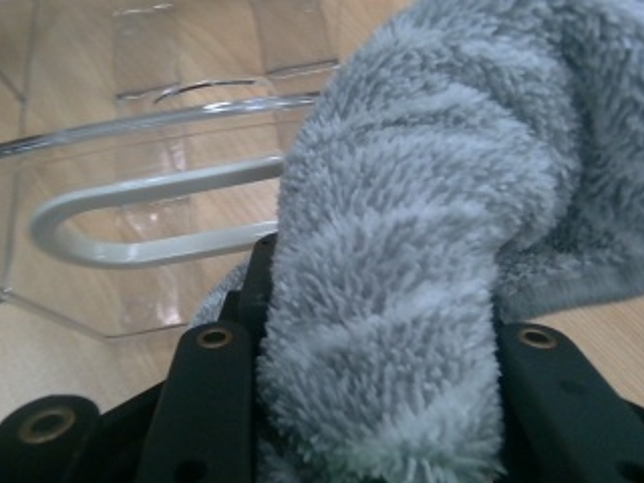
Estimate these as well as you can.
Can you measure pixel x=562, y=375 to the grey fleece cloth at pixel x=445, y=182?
About 1.3 inches apart.
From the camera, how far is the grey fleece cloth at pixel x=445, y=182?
Close to 2.8 inches.
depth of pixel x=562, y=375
About 2.5 inches from the camera.
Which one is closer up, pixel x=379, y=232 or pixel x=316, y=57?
pixel x=379, y=232
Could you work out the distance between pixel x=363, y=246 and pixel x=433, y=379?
Straight line: 0.9 inches.
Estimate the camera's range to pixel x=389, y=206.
I'd estimate 2.8 inches.
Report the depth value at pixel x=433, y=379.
I'd estimate 2.5 inches.
